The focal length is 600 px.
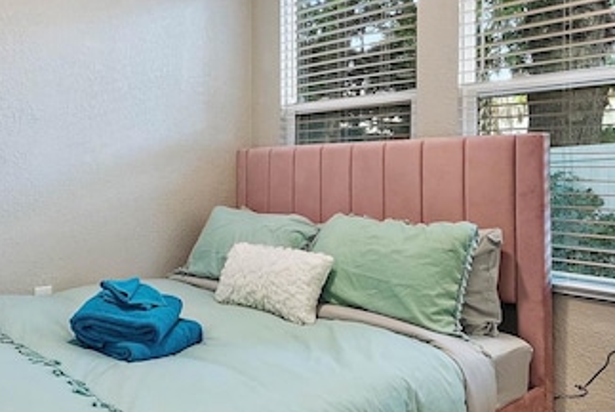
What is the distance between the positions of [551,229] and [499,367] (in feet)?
2.00

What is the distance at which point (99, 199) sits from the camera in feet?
9.29

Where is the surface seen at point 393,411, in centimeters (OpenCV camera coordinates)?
(22, 55, 170)

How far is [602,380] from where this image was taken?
2422mm

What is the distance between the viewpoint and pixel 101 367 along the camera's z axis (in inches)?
63.3

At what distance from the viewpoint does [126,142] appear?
293cm

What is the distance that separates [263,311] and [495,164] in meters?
1.03

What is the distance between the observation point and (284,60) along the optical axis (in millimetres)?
3429

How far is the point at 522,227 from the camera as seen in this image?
94.5 inches

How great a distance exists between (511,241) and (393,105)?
931mm

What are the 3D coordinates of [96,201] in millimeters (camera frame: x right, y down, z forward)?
(-1031, -24, 2816)

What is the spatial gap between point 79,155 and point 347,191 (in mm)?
1275

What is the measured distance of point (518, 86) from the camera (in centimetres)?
261

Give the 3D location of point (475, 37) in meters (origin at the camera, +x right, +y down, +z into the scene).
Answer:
(0.68, -0.71, 2.73)

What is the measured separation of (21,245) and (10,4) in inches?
42.2

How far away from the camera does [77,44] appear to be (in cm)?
272

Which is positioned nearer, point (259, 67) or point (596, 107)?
point (596, 107)

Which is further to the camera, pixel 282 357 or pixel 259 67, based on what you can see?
pixel 259 67

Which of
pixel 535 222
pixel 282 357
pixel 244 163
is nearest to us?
pixel 282 357

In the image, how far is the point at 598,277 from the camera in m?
2.49

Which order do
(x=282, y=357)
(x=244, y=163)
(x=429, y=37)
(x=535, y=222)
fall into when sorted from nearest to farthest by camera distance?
1. (x=282, y=357)
2. (x=535, y=222)
3. (x=429, y=37)
4. (x=244, y=163)

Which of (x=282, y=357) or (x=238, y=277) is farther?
(x=238, y=277)

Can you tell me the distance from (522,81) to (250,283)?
1.34 m
